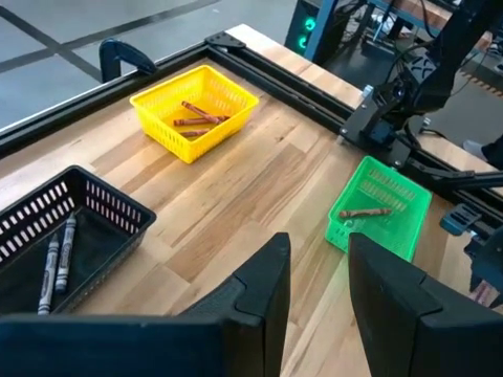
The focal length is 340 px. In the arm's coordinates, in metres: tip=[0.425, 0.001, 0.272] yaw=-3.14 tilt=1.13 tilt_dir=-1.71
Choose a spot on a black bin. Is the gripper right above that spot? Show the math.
Black bin: pixel (53, 251)
Going straight down, the gripper lands: below the picture
Error right in the picture ≈ -0.187 m
Error up in the picture ≈ 0.130 m
Picture right, in the arm's axes = (cos(yaw), sin(yaw)) = (cos(-3.14), sin(-3.14)) = (-1.000, -0.002)
Picture up, in the arm's axes = (-sin(yaw), cos(yaw)) = (0.002, -1.000)
Move = error right × picture right + error up × picture up = -0.187 × (-1.000, -0.002) + 0.130 × (0.002, -1.000) = (0.187, -0.130) m
Goal = tip + move = (0.425, 0.001) + (0.187, -0.130) = (0.612, -0.129) m
Length of the move = √(0.187² + (-0.130)²) = 0.228 m
Lined up (within 0.02 m)? 0.228 ≥ 0.02, so no
